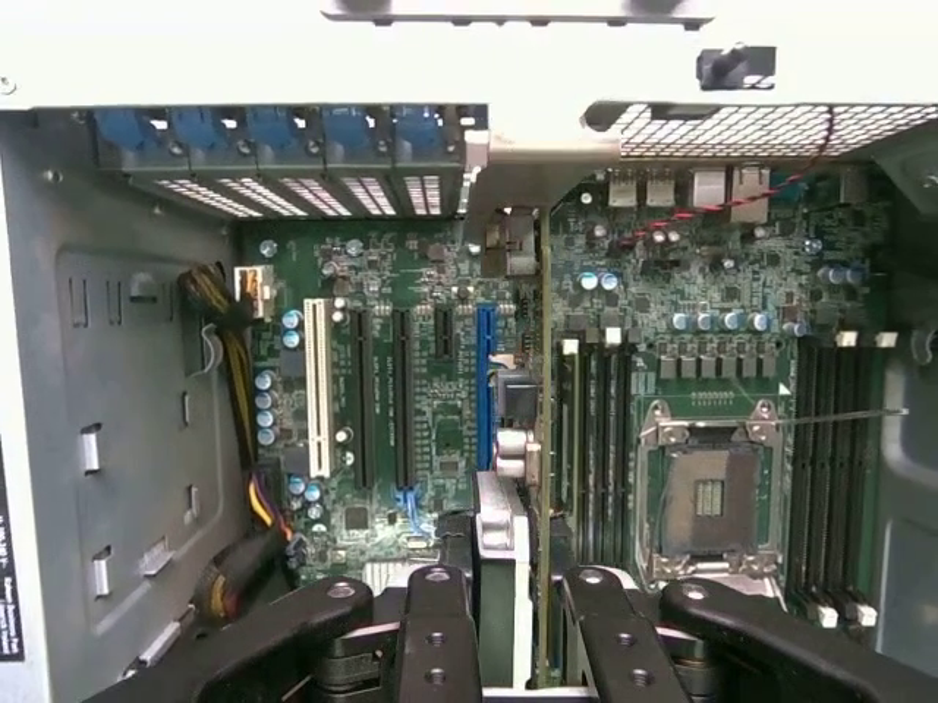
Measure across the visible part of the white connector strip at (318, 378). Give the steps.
Real size ~ 8.4 cm
Opposite edges: (316, 299), (321, 476)
Apparent size = sqrt((321 - 316)**2 + (476 - 299)**2) = 177 px
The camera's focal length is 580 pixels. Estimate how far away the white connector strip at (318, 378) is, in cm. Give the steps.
Distance from the camera = focal length * real size / apparent size = 580 * 8.4 / 177 = 27.5 cm
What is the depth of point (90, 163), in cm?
16.6
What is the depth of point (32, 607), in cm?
14.5
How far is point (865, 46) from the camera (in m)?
0.134
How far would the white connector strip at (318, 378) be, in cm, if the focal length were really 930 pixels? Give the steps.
Distance from the camera = focal length * real size / apparent size = 930 * 8.4 / 177 = 44.1 cm
